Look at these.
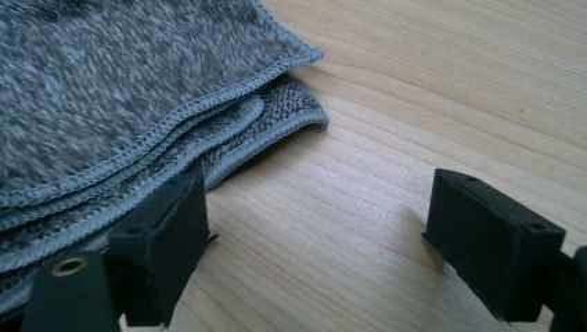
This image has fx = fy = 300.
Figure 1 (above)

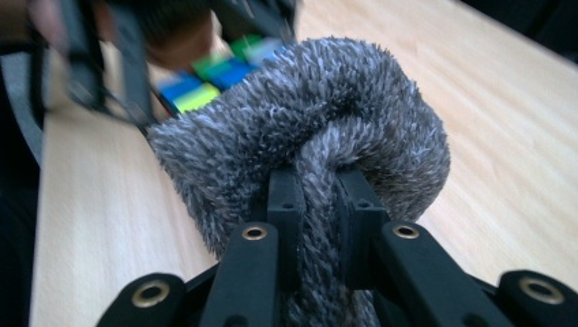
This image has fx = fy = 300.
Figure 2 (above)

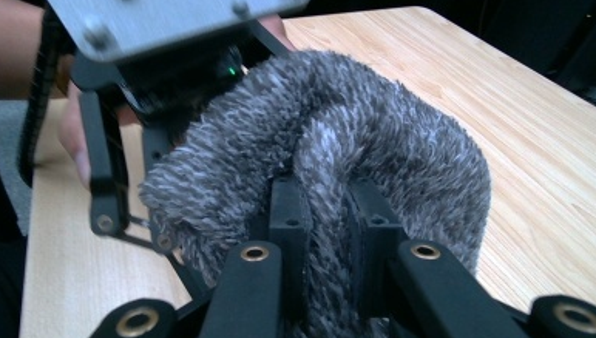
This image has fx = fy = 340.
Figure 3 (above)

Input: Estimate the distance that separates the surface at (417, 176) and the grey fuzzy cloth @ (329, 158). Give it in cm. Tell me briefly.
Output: That's roughly 2.8 centimetres.
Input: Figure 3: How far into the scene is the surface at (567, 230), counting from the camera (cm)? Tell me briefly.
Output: Around 27.4 centimetres.
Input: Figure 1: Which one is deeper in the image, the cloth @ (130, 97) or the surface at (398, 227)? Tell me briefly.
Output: Looks like the cloth @ (130, 97).
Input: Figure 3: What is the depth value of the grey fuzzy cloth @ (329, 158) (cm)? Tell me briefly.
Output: Looks like 8.9 centimetres.
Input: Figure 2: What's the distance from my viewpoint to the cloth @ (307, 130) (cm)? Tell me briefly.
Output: Estimated at 9.2 centimetres.
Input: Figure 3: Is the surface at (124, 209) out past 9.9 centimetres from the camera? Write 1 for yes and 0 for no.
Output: 1
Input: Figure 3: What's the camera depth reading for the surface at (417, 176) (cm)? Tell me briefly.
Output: 9.8 centimetres or so.
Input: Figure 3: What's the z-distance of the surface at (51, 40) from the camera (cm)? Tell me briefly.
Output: About 17.4 centimetres from the camera.
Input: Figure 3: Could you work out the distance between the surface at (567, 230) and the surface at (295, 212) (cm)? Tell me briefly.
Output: Roughly 29.8 centimetres in a straight line.
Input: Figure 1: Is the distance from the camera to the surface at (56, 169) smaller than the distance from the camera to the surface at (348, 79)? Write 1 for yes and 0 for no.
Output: 1
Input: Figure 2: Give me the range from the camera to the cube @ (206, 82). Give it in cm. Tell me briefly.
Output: Roughly 12.2 centimetres from the viewpoint.
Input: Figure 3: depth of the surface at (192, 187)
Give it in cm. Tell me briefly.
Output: About 8.8 centimetres.
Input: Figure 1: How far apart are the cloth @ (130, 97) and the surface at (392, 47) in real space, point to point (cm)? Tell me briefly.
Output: Best guess: 12.4 centimetres.
